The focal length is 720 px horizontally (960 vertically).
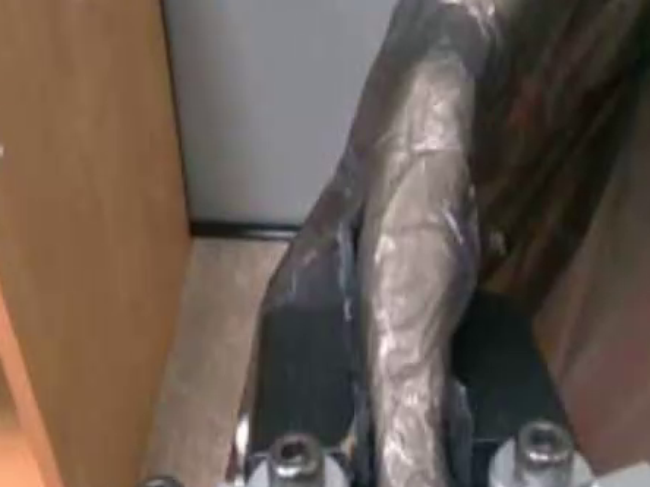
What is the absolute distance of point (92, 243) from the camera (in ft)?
1.518

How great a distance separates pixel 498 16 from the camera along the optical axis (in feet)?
0.468

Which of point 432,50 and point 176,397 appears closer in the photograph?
point 432,50

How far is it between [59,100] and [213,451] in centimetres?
28.1

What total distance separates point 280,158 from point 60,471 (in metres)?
0.340

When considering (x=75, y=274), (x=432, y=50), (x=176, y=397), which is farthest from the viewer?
(x=176, y=397)

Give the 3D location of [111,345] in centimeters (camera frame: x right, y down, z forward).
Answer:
(-15.0, 5.4, 50.2)

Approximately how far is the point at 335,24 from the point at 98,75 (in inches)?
8.89

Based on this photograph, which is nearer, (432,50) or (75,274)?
(432,50)

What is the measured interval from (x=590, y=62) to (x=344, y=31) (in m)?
0.456

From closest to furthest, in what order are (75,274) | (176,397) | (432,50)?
(432,50)
(75,274)
(176,397)

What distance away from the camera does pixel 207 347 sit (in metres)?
0.668

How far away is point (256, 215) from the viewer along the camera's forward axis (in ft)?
2.435

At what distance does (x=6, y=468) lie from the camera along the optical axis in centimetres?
52.0

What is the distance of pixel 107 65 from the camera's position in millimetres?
478

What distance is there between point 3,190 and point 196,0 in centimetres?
30.1

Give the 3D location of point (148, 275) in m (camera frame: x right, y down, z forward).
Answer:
(-0.145, 0.020, 0.584)

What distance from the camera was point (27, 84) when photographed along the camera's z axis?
367 millimetres

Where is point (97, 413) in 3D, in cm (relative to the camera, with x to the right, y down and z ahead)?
(-15.5, 8.7, 48.2)

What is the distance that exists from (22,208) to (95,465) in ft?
0.564

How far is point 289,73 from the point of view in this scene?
646mm

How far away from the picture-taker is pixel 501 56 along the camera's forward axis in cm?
14.7
